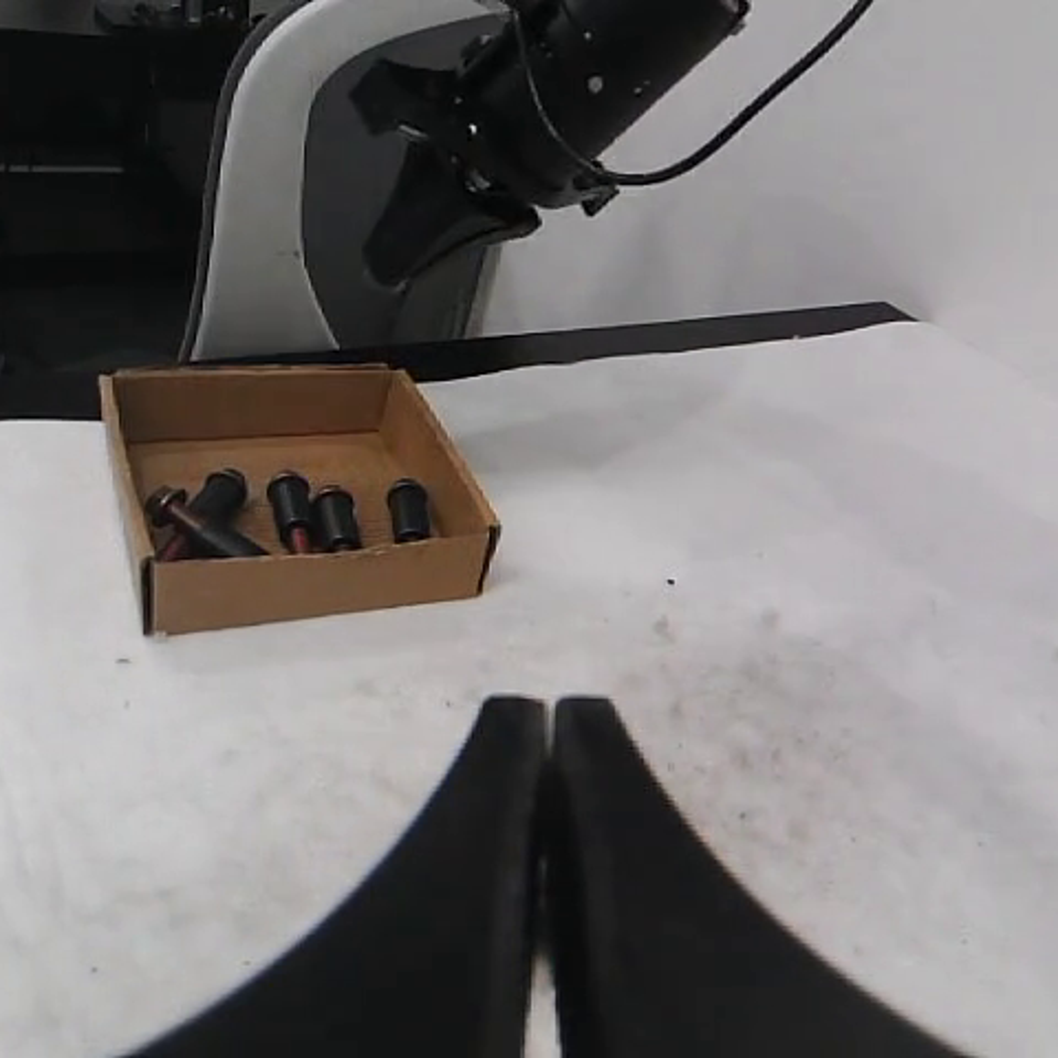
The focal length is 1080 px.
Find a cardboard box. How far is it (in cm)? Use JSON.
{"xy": [353, 428], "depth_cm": 60.7}
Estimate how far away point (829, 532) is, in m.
0.620
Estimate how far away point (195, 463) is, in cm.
55.7
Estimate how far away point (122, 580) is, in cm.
47.2
